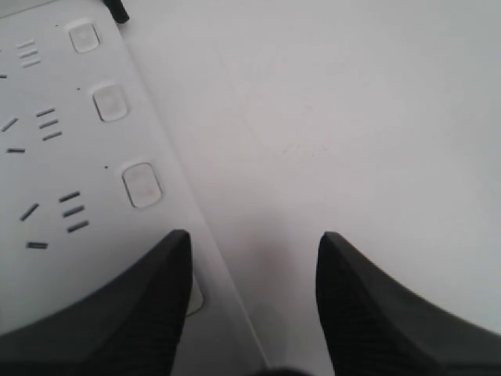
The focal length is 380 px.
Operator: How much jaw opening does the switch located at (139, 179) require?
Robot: 1.1 centimeters.
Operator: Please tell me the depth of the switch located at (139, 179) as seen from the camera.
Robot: 14.0 centimeters.
